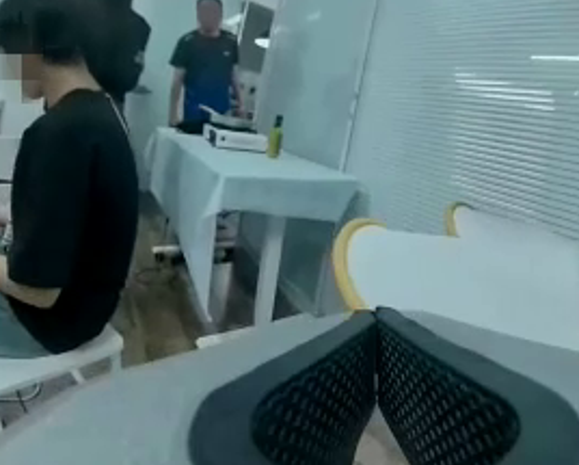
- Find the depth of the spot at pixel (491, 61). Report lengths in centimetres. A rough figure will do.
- 79 cm from the camera.
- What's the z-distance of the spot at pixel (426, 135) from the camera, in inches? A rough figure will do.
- Close to 41 in.
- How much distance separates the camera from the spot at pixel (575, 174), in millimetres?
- About 639 mm.
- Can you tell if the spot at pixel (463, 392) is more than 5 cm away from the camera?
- Yes.
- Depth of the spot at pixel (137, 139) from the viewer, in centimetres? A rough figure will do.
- Somewhere near 271 cm.
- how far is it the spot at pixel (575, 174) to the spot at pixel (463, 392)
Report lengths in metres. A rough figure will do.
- Close to 0.91 m.
